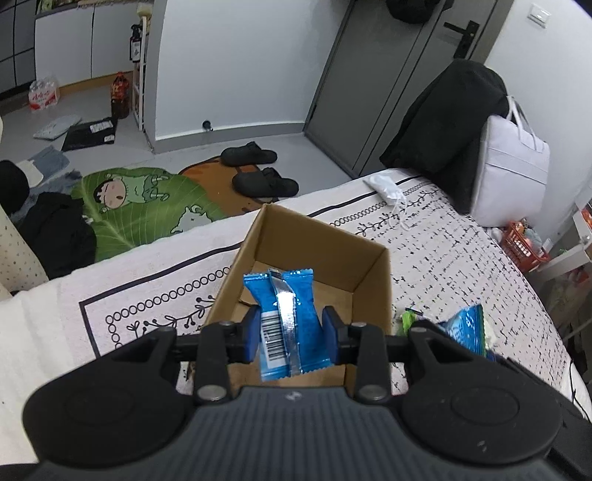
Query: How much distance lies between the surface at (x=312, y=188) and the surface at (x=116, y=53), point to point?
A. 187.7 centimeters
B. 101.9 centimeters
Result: A
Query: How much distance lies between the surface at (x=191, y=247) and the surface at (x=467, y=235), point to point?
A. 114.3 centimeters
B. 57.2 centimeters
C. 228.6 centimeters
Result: B
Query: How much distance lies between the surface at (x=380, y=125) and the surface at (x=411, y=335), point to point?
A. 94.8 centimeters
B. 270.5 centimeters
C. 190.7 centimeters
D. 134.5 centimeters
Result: D
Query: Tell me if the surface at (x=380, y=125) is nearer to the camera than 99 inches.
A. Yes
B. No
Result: A
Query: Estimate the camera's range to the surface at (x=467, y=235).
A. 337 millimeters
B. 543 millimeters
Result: B
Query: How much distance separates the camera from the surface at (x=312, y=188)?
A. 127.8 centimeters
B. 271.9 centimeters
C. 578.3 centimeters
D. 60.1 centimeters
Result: A
